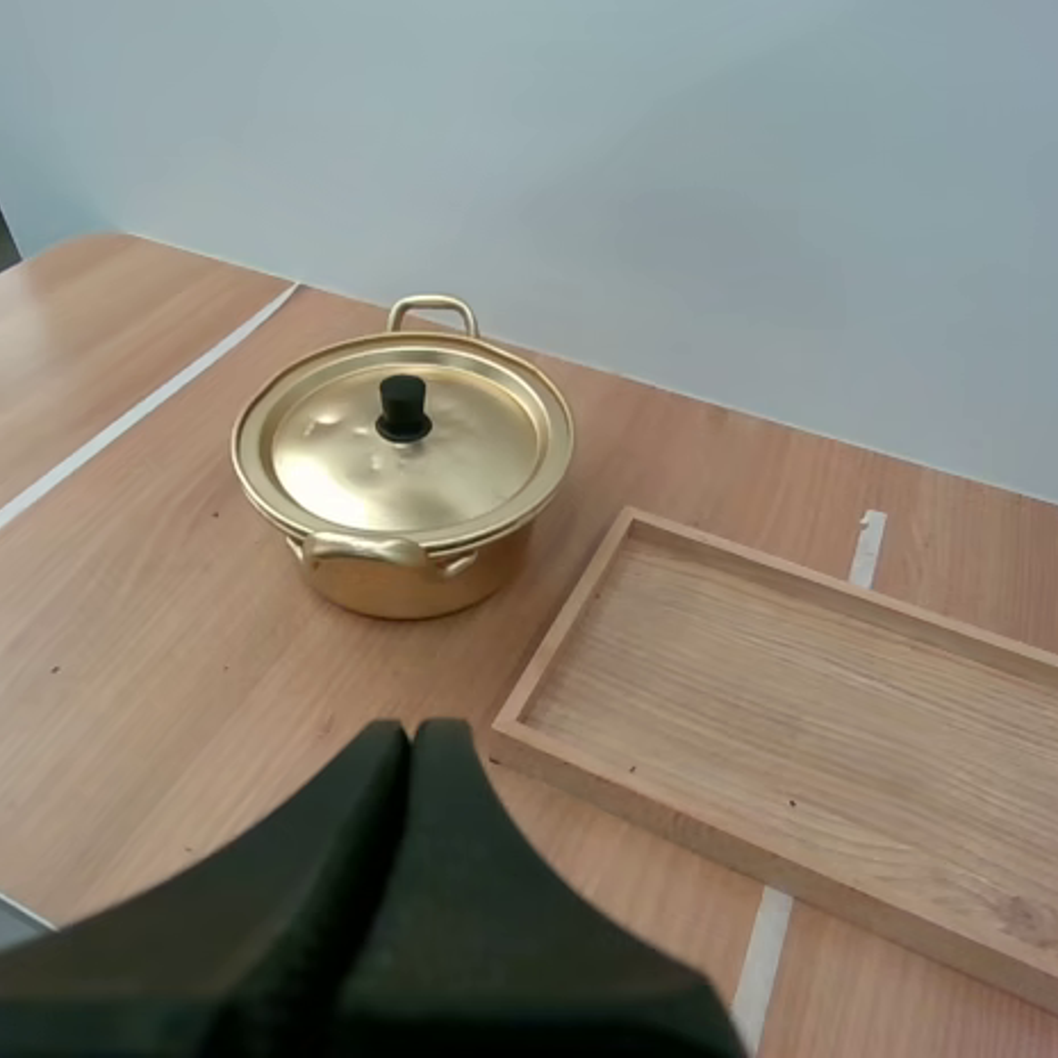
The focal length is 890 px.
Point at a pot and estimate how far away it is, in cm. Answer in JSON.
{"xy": [401, 453], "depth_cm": 42.5}
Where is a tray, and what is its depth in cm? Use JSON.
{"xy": [849, 751], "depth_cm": 39.1}
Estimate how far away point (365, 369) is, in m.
0.489
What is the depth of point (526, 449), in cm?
44.3
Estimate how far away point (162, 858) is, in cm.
35.5
